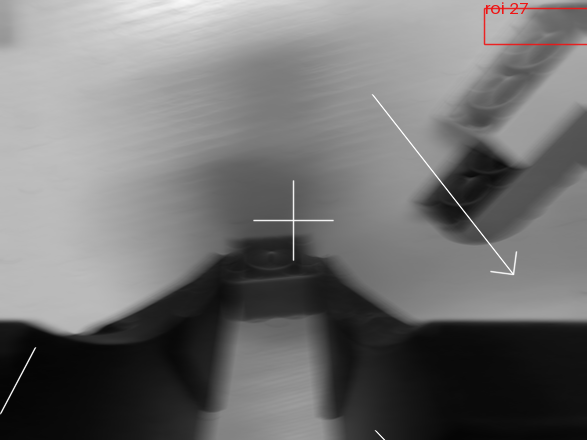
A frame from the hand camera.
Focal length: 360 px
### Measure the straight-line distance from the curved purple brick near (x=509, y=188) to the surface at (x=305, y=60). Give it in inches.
3.3

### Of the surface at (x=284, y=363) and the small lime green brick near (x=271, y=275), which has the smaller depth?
small lime green brick near (x=271, y=275)

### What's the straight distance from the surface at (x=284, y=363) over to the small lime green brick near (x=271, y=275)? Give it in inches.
3.2

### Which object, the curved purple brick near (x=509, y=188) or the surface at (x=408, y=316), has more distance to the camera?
surface at (x=408, y=316)

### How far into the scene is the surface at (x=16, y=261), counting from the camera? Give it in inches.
6.0

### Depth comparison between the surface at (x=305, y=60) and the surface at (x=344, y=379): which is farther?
surface at (x=305, y=60)

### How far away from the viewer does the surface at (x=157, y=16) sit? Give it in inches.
4.5

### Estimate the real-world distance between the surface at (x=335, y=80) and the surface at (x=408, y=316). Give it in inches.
5.0

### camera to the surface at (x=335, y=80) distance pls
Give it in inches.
5.1

